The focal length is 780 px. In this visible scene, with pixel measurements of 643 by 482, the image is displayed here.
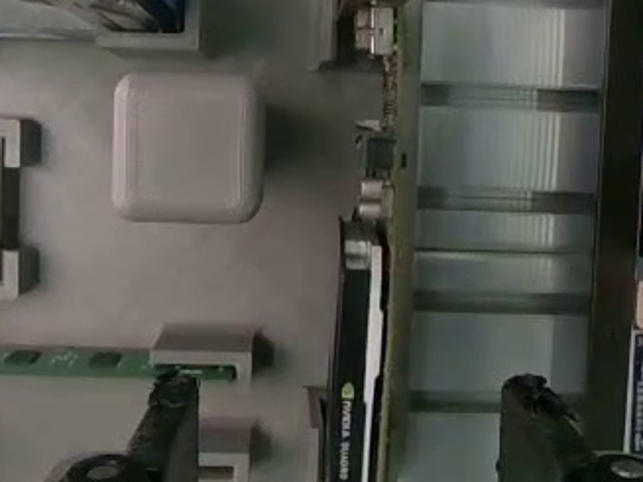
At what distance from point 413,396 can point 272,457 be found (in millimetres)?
59

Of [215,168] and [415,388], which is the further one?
[415,388]

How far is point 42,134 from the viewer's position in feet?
0.93

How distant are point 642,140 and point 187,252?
173 millimetres

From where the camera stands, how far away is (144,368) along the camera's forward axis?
0.908 ft

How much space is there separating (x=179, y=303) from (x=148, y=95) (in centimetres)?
15.9

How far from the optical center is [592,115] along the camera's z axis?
0.970ft

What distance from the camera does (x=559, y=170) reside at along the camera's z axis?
29.9 cm

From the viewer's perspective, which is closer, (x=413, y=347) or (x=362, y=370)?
(x=362, y=370)

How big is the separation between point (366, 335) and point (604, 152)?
12.4 cm

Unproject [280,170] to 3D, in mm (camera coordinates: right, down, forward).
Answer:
(-15, -27, 289)

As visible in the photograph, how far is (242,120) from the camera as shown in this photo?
0.15m

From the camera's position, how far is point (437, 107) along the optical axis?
0.964 feet

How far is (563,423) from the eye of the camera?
0.13 meters

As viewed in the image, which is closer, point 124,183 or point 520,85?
point 124,183

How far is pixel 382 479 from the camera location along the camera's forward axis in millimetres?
232

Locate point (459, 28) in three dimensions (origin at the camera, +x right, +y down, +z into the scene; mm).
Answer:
(53, -81, 290)
